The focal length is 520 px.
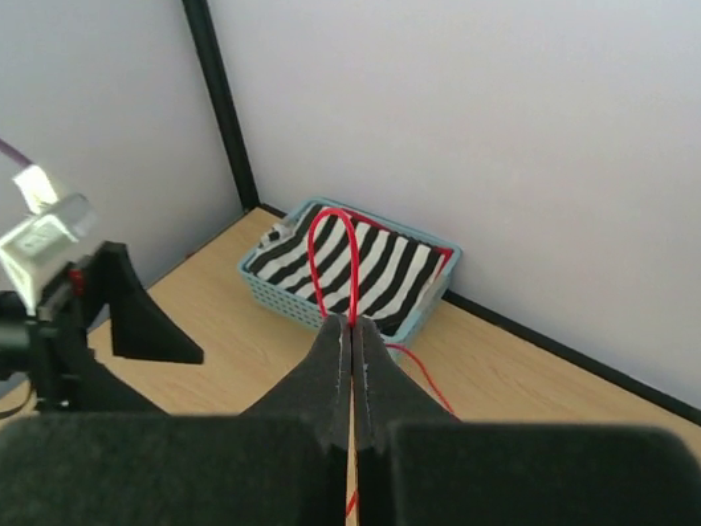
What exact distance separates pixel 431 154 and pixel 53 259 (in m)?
0.507

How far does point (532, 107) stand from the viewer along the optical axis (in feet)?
1.890

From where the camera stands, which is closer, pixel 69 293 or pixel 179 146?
pixel 69 293

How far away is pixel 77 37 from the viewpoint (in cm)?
72.7

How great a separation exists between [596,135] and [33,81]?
2.348ft

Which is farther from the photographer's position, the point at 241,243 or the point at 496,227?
the point at 241,243

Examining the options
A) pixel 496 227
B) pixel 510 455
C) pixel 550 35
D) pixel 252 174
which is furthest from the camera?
pixel 252 174

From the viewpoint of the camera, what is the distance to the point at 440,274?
30.27 inches

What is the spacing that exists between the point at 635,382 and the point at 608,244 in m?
0.229

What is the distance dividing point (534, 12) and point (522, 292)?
15.73 inches

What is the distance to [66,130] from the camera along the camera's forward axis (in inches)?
30.24

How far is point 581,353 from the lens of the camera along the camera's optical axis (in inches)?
30.00

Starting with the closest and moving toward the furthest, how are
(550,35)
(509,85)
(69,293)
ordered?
(69,293) < (550,35) < (509,85)

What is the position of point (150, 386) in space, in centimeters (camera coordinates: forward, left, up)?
(78.0, 29.7, -18.3)

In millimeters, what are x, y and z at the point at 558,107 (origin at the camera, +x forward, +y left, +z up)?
(557, -226, 168)

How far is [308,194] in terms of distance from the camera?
38.41 inches

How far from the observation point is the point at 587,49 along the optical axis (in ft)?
1.643

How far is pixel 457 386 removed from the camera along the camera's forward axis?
72.4cm

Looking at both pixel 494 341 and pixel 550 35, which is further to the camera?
pixel 494 341

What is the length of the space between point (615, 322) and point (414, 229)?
1.063ft

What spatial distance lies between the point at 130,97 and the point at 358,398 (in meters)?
0.860

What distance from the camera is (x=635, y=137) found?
0.522 metres

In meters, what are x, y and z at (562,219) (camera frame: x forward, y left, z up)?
(0.645, -0.266, 0.055)
